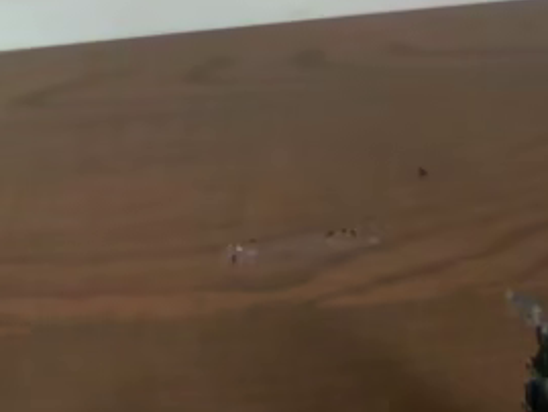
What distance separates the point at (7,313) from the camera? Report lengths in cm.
32.7 centimeters
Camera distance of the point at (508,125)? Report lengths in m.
0.453 meters
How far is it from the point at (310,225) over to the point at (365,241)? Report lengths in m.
0.032 meters
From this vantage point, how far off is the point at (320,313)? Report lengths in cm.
32.6 centimeters
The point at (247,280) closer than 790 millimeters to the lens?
Yes
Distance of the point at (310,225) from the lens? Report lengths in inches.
14.8 inches
